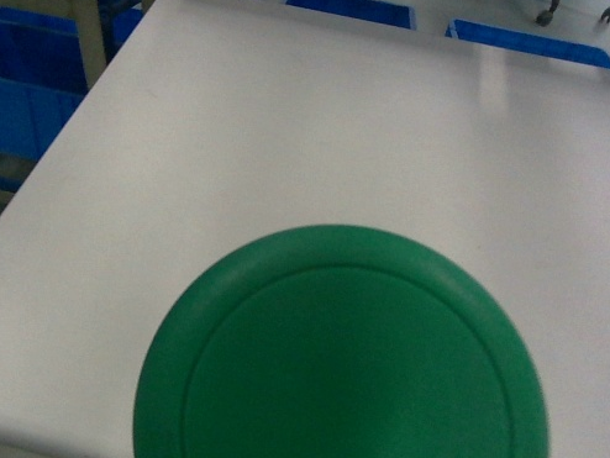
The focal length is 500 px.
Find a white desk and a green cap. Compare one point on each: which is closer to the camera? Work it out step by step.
White desk: at (262, 142), depth ≈ 40.2 cm
Green cap: at (341, 408), depth ≈ 7.1 cm
Comparison: 7.1 < 40.2
Closer: green cap
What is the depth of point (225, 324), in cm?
7.3
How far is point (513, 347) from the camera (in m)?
0.073
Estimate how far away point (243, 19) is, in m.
0.524
